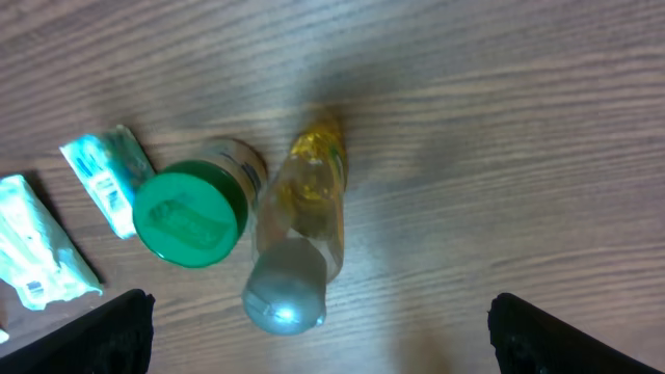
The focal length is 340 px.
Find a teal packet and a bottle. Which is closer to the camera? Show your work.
Teal packet: at (105, 155), depth ~ 23.0 cm
Bottle: at (298, 233), depth ~ 13.9 cm
Depths: 13.9 < 23.0
Answer: bottle
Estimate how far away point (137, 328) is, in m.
0.09
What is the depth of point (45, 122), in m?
0.27
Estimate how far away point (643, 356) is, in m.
0.33
